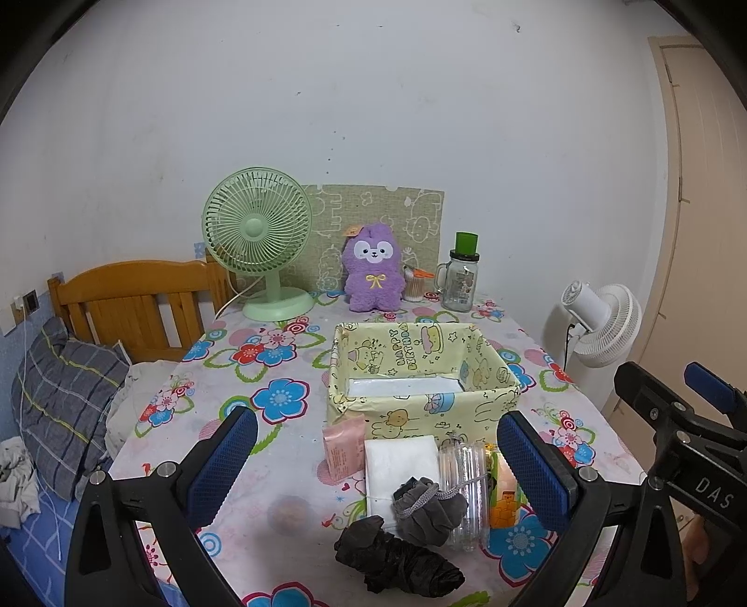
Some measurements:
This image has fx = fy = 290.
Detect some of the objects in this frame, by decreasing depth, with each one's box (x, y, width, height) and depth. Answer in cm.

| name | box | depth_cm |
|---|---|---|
| white fan | [561, 280, 81, 88] | 65.8 |
| clear plastic bottle | [436, 232, 43, 80] | 65.0 |
| purple plush toy | [342, 223, 63, 89] | 64.0 |
| green desk fan | [202, 168, 111, 153] | 45.6 |
| clear plastic bottle | [439, 442, 50, 109] | 22.9 |
| gray drawstring pouch | [393, 477, 75, 69] | 19.2 |
| black plastic bag roll | [334, 516, 131, 82] | 16.9 |

